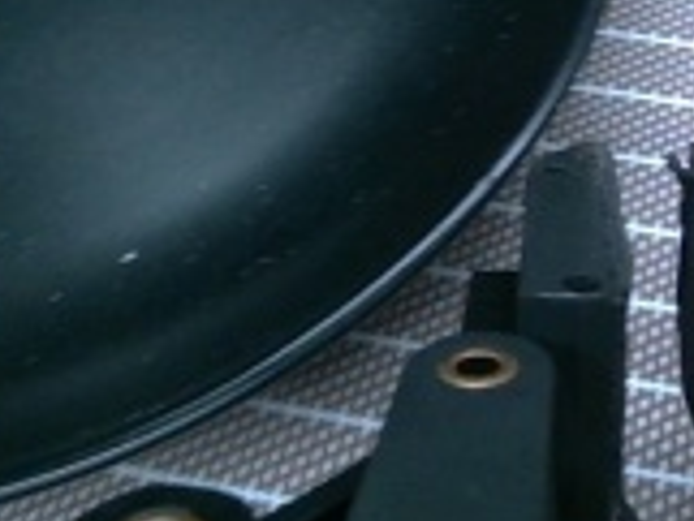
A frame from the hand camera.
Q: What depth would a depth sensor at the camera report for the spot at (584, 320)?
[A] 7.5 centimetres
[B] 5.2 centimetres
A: A
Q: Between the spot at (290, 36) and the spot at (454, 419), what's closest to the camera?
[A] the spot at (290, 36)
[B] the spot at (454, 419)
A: B
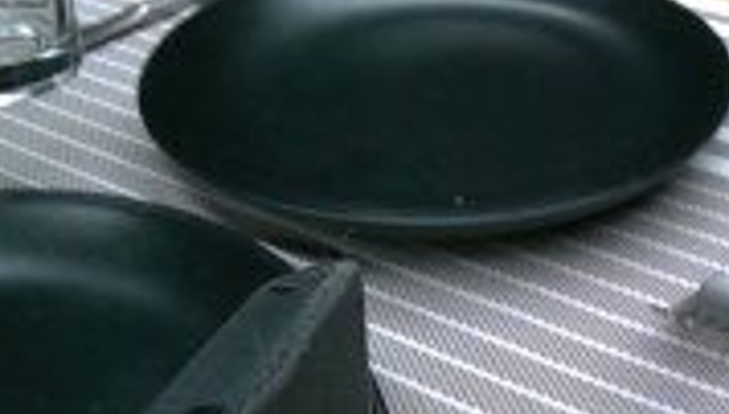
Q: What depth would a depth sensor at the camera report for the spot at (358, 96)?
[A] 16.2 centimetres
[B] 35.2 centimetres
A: B
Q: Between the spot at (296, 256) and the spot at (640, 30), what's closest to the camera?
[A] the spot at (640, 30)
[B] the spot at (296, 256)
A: B
